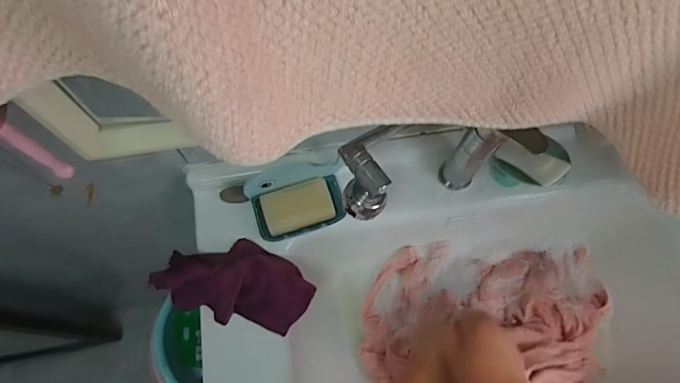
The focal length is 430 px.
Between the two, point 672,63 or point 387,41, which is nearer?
point 387,41

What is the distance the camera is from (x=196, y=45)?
0.170m

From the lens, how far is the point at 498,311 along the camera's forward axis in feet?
2.259

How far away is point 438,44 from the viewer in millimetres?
242

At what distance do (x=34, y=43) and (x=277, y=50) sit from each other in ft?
0.416

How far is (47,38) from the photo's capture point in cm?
22.0

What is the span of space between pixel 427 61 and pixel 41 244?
123.6 cm

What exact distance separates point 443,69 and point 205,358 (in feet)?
1.554

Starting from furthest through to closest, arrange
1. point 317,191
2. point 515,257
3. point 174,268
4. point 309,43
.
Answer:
1. point 515,257
2. point 317,191
3. point 174,268
4. point 309,43

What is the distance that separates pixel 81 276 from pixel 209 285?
38.59 inches

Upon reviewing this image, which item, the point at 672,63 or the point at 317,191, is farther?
the point at 317,191

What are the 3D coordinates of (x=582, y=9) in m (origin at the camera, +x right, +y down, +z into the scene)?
(0.124, -0.093, 0.221)

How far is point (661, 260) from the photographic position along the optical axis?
2.094ft

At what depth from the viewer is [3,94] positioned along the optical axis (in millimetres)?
233

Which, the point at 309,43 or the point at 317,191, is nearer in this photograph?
the point at 309,43

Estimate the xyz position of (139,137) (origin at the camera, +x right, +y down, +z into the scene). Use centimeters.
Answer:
(-15.3, -4.1, 32.9)

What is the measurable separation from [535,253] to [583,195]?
124mm

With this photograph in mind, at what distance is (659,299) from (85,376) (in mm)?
1557

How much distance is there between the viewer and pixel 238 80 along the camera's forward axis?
0.196 metres

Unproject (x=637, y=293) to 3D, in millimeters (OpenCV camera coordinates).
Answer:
(457, 157, 661)

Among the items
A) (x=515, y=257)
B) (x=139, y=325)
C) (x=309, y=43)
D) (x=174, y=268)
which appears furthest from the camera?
(x=139, y=325)

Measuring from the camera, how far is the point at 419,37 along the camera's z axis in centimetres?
23.7

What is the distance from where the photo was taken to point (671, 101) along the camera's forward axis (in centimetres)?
30.1
